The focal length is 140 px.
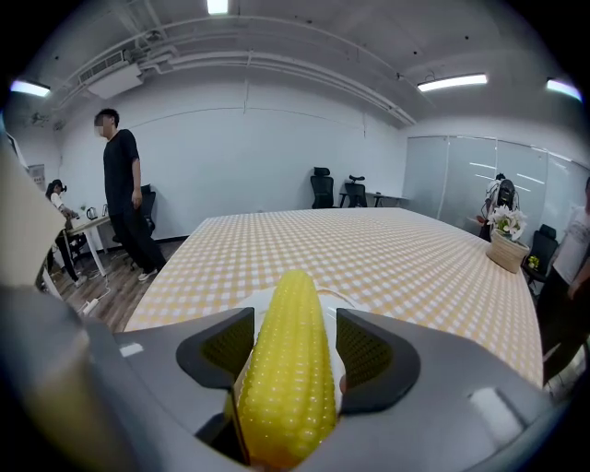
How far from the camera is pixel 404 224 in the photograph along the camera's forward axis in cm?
49.3

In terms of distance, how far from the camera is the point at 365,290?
6.95 inches

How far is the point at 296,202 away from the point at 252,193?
805mm

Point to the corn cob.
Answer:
(288, 369)

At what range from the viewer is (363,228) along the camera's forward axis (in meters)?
0.42

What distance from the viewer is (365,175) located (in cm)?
276.3

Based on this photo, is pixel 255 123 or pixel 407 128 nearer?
pixel 255 123

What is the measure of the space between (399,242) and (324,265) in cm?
25.2

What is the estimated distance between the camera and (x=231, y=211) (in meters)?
2.21

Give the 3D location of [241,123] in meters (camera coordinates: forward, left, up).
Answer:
(1.756, 0.834, 1.768)

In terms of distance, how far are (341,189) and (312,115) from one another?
152.5 cm

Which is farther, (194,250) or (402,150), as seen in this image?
(402,150)

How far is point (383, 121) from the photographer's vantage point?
2.43 meters

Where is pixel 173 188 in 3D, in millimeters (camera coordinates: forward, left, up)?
(1754, 1953, 772)

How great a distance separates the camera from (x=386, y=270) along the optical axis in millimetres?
218

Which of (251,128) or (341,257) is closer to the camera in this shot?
(341,257)

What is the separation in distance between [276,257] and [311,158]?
2.53 meters

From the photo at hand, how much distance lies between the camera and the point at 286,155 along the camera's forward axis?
2156mm

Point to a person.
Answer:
[124,183]
